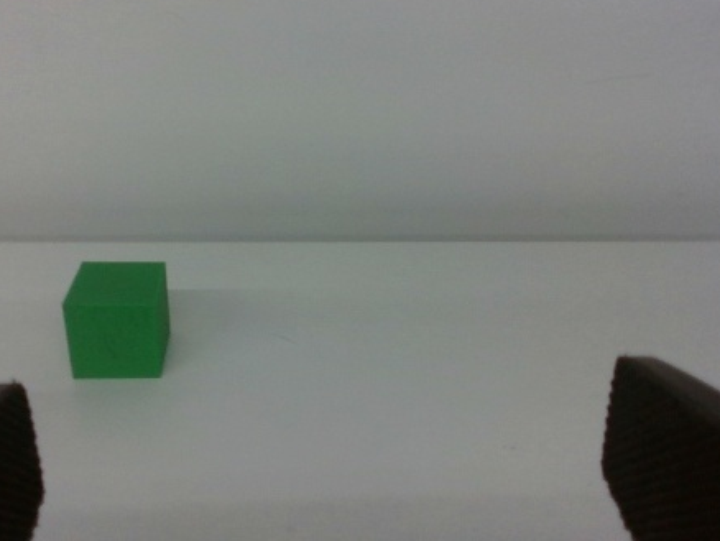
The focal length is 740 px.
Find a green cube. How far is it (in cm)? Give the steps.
Position in the image: (117, 308)
Opposite edges: (115, 263), (115, 377)
Apparent span = 377 - 263 = 114 px
Real span ≈ 6.9 cm
Distance = focal length * real span / apparent span = 740 * 6.9 / 114 = 44.8 cm
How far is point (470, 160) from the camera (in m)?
0.656
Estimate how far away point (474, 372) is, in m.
0.455
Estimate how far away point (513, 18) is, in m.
0.603
